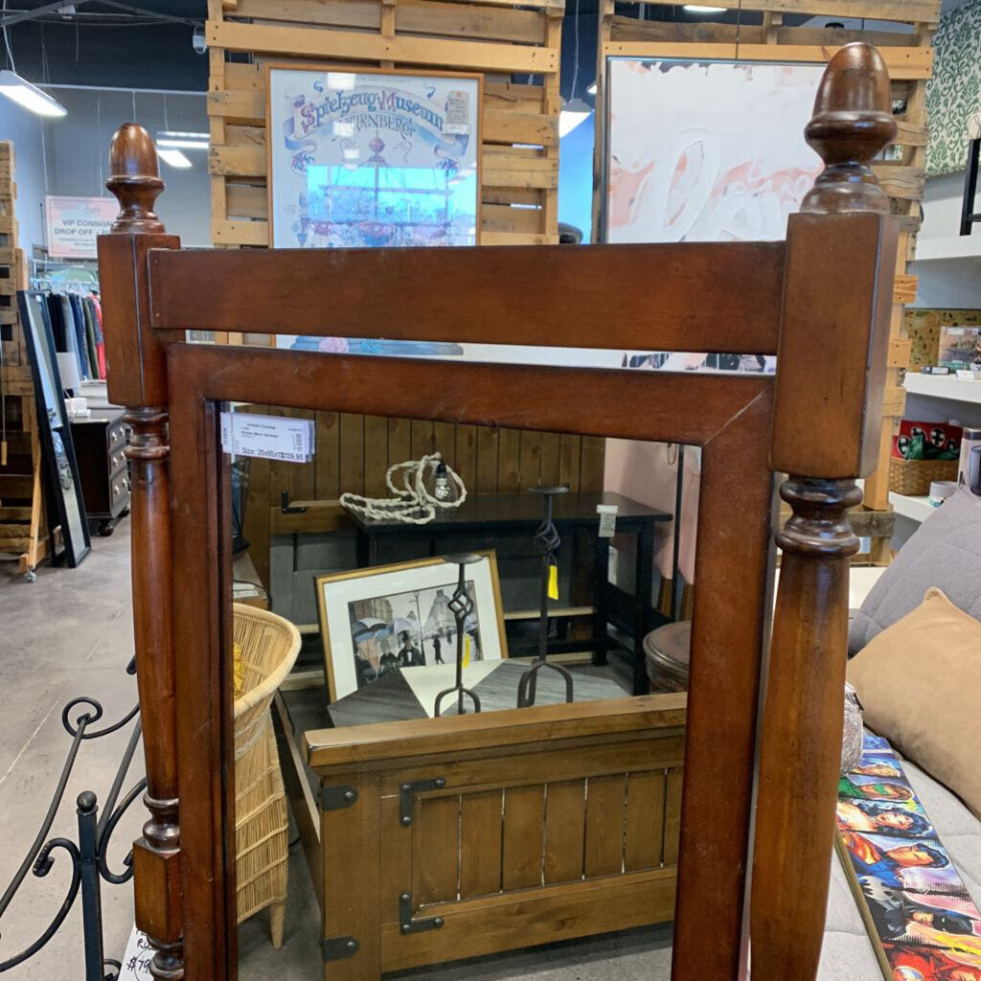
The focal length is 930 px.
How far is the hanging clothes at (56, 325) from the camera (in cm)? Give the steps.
Edge pixels: (53, 293), (60, 352)
Actual size ≈ 37.3 cm
Apparent size = √((60 - 53)² + (352 - 293)²) = 59 px
Distance = focal length × actual size / apparent size = 930 × 37.3 / 59 = 587.9 cm
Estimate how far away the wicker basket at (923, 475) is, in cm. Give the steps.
Edge pixels: (889, 476), (956, 479)
Actual size ≈ 27.2 cm
Apparent size = √((956 - 889)² + (479 - 476)²) = 67 px
Distance = focal length × actual size / apparent size = 930 × 27.2 / 67 = 377.6 cm
